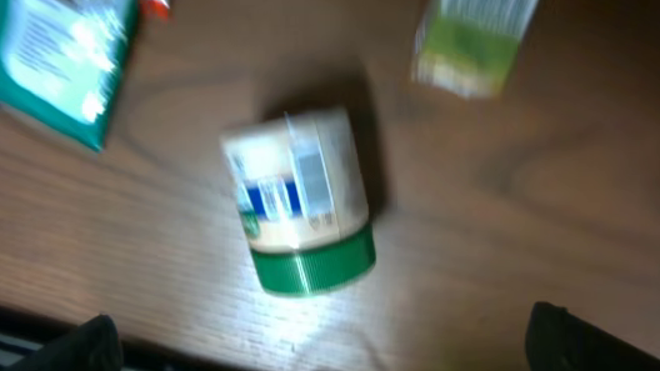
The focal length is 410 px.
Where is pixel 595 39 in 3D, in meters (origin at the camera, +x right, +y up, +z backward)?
(0.139, 0.076, -0.218)

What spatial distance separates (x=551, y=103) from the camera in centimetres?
22.6

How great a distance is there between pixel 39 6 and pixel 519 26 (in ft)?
0.81

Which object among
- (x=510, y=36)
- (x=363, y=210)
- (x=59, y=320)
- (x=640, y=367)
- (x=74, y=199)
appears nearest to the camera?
(x=640, y=367)

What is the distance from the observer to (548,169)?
9.16 inches

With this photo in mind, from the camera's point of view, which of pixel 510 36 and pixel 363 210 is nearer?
pixel 510 36

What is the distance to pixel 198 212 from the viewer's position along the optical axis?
26.1 cm

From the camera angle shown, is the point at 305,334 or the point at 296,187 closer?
the point at 296,187

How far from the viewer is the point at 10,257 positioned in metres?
0.28

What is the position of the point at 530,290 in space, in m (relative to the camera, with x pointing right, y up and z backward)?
(0.121, -0.064, -0.247)

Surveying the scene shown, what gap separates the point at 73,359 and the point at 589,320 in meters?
0.27

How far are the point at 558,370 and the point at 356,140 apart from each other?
17.3 cm

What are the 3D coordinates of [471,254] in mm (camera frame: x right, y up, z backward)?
(85, -42, -247)

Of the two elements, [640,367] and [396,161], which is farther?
[396,161]

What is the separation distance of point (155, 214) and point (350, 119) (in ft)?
0.47

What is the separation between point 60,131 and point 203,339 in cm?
16.7

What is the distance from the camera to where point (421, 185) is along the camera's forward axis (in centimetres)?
24.2

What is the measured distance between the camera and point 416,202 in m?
0.24

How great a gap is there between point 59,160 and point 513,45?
276mm

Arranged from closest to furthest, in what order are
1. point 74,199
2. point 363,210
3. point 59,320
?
1. point 363,210
2. point 74,199
3. point 59,320

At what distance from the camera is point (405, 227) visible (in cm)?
24.8

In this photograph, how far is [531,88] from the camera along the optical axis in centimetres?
22.6

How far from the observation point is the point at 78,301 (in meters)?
0.28
